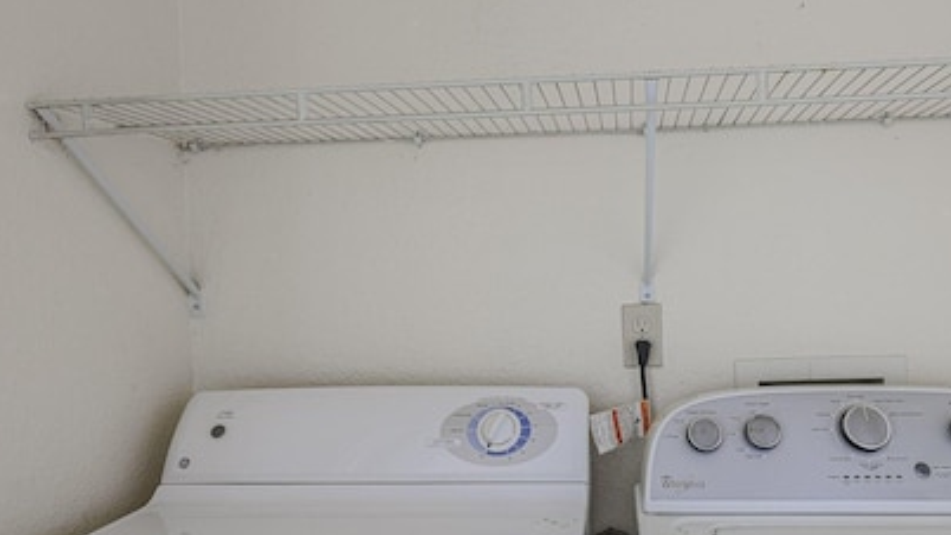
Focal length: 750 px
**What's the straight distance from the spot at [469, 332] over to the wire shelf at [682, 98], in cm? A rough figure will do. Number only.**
46

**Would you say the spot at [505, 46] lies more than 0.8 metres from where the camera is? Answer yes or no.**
yes

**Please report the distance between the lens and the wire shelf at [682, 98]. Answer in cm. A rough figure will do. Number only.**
107

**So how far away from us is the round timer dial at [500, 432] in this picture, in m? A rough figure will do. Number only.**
0.97

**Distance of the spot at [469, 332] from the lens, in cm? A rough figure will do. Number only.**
109

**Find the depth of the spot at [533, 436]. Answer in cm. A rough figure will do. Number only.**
97

